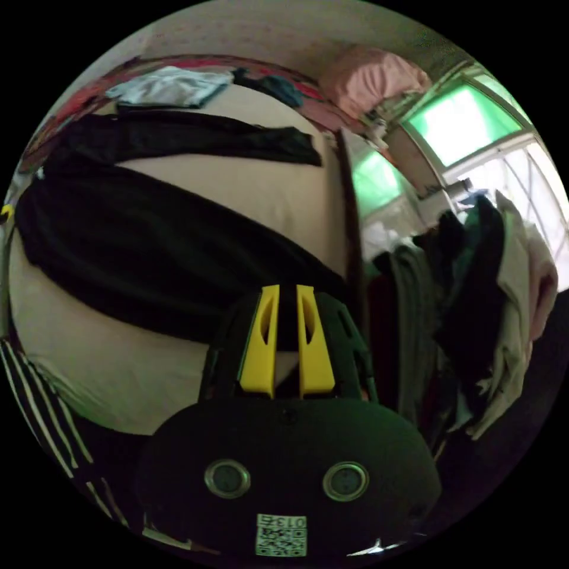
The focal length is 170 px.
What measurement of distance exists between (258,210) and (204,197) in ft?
0.312

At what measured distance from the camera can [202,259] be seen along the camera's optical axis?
21.4 cm

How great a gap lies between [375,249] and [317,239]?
4.77 inches

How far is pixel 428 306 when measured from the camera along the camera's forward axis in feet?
0.619

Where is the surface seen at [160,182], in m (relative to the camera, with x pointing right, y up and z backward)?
(-0.212, 0.181, -0.197)

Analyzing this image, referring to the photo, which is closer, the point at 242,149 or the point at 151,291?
the point at 151,291

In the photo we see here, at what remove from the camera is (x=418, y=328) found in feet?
0.664

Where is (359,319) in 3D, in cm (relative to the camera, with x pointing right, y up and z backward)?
(12.7, -5.1, -27.1)

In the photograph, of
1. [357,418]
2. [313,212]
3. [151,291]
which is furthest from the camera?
[313,212]

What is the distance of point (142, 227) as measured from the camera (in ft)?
0.593

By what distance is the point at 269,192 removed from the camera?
282 millimetres

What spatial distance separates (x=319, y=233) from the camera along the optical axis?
317mm

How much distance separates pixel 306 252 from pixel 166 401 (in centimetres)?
32.1

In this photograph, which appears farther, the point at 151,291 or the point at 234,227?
the point at 234,227

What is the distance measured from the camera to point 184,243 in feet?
0.676

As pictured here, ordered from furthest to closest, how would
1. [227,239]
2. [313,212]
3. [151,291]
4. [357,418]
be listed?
[313,212] > [227,239] > [151,291] > [357,418]

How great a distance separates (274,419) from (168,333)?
0.700 feet

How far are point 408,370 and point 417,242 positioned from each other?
0.718 ft

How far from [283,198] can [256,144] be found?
14.6 centimetres

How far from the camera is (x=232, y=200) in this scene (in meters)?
0.250

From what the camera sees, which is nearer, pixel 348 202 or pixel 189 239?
pixel 189 239

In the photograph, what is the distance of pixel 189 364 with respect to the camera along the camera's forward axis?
0.194m

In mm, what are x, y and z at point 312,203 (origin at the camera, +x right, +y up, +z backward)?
(55, 185, -324)
